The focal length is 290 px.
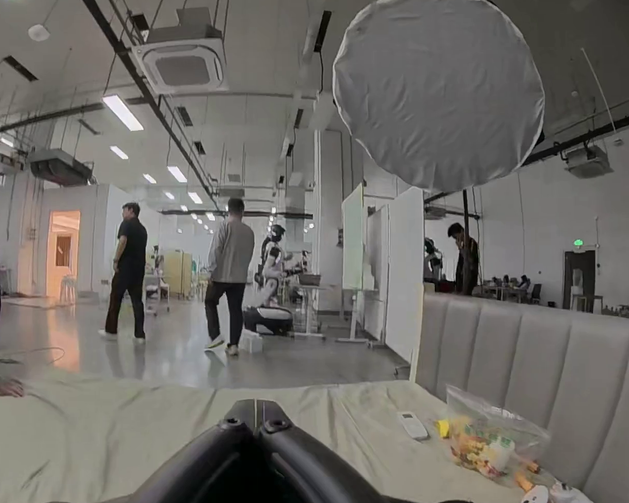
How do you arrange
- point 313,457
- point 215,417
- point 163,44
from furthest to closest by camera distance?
point 163,44, point 215,417, point 313,457

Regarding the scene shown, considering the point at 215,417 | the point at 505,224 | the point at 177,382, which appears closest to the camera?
the point at 215,417

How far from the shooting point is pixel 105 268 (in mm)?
5639

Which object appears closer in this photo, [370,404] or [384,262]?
[370,404]

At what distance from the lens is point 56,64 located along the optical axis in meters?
3.358

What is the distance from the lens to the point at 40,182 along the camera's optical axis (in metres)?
5.164

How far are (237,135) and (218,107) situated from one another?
3.250ft

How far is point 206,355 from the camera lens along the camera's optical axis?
2.783 metres

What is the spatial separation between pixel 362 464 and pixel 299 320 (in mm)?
4338

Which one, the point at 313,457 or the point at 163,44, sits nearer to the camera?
the point at 313,457

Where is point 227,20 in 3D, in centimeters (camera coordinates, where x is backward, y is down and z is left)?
(-385.4, -395.9, 122.2)

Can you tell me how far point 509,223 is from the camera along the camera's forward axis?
7.100m

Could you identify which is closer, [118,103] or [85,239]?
[118,103]

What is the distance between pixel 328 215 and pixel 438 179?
493.1 cm

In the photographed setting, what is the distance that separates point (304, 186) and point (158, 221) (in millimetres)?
3866

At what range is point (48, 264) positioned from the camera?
5137mm

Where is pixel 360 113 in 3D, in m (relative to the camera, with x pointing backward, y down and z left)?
(-1.135, -0.567, -0.205)

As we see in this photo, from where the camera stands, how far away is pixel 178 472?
0.052 metres

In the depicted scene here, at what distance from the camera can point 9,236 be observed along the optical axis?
171.69 inches

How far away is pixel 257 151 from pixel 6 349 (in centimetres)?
722.4

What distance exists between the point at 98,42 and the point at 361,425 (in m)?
6.124

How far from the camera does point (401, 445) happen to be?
23.73 inches

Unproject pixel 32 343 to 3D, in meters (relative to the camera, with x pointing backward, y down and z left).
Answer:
(-2.105, 0.994, 3.127)
